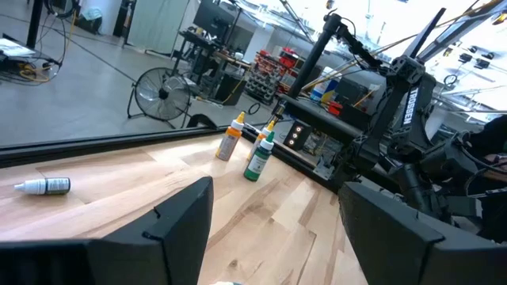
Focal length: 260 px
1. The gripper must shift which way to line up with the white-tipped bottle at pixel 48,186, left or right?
left
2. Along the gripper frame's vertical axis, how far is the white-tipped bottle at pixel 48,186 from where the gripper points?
down by 9.1 centimetres
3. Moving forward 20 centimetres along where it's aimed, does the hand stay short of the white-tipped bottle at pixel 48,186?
no
